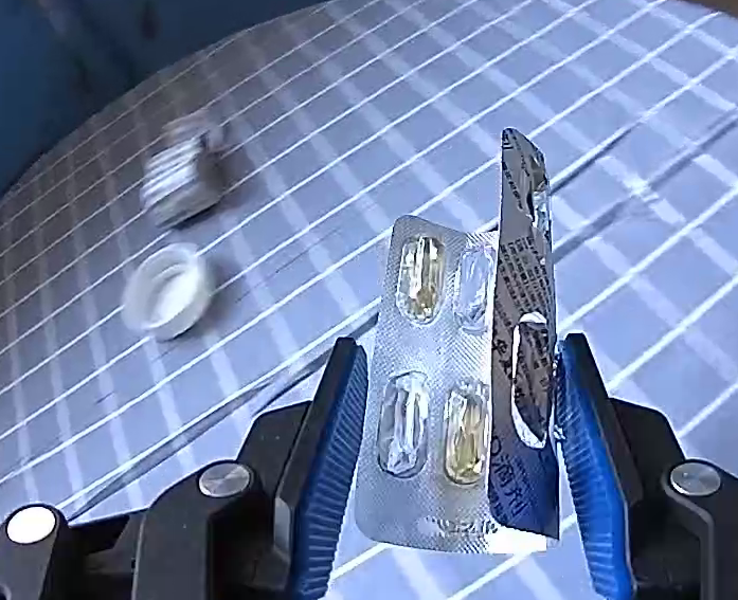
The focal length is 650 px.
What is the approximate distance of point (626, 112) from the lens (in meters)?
0.237

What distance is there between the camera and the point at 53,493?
0.795ft

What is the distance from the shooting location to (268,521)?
0.266ft

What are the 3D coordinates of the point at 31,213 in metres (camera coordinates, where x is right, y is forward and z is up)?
(-0.210, 0.363, 0.046)

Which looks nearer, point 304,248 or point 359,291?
point 359,291

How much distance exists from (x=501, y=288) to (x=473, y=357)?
2.7cm

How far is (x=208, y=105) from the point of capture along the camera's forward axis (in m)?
0.349

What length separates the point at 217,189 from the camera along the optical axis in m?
0.294

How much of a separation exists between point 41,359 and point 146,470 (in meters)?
0.099

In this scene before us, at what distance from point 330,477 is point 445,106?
220 mm

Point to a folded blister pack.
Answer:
[462, 362]

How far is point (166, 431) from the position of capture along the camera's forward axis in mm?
239

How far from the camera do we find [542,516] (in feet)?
0.307

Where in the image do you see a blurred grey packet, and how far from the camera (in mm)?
(186, 177), 283 mm

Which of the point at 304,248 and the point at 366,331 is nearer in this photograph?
the point at 366,331

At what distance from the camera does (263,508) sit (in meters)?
0.083

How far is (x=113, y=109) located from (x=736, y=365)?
382 millimetres

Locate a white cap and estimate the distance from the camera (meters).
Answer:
[168,290], 0.273 meters

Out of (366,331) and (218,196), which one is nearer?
(366,331)

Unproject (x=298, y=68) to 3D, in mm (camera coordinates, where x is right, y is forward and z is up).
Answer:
(-40, 336, 123)
